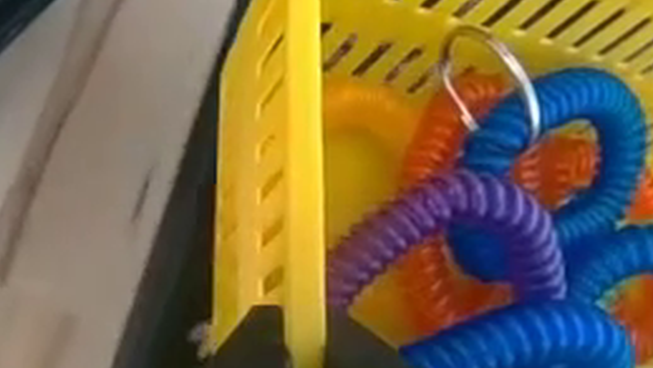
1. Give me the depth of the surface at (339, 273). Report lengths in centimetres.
It's 12.5 centimetres away.
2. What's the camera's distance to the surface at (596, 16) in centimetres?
The camera is 15.5 centimetres from the surface at (596, 16).
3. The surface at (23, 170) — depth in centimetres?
The surface at (23, 170) sits about 27.3 centimetres away.
